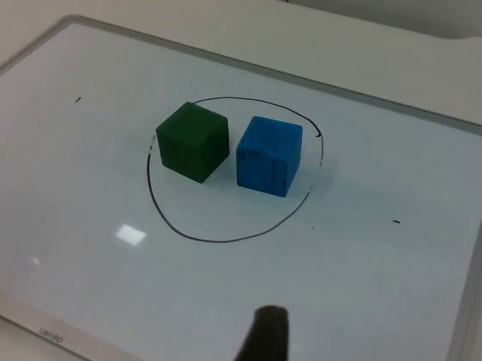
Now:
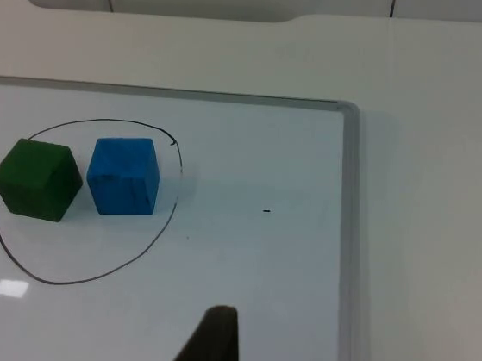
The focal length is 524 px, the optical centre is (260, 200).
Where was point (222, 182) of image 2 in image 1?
[358, 183]
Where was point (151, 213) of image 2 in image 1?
[284, 195]
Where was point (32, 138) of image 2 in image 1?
[196, 103]
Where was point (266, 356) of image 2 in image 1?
[366, 360]
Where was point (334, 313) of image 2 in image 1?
[445, 339]
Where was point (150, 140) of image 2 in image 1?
[300, 127]
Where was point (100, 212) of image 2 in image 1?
[239, 183]
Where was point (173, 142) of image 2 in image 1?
[319, 134]
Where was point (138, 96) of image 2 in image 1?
[295, 85]
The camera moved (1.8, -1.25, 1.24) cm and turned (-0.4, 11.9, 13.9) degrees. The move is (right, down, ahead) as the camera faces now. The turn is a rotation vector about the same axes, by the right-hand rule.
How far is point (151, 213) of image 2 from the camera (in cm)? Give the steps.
In image 1: (284, 195)
Lens distortion: small
With the camera's turn undone = (284, 195) rotated by (0.4, -11.9, -13.9) degrees = (173, 199)
Shift in x = 173 − 151 = 22 px
Pixels from centre = 173 − 260 = -87 px
Depth = (focal length × move right − pixels from centre × move ahead) / shift = (524 × 1.8 − (-87) × 1.24) / 22 = (943.2 − (-107.88)) / 22 = 1051.08 / 22 = 47.8 cm
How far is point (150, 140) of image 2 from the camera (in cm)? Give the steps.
In image 1: (300, 127)
Lens distortion: small
With the camera's turn undone = (300, 127) rotated by (0.4, -11.9, -13.9) degrees = (172, 128)
Shift in x = 172 − 150 = 22 px
Pixels from centre = 172 − 260 = -88 px
Depth = (focal length × move right − pixels from centre × move ahead) / shift = (524 × 1.8 − (-88) × 1.24) / 22 = (943.2 − (-109.12)) / 22 = 1052.32 / 22 = 47.8 cm
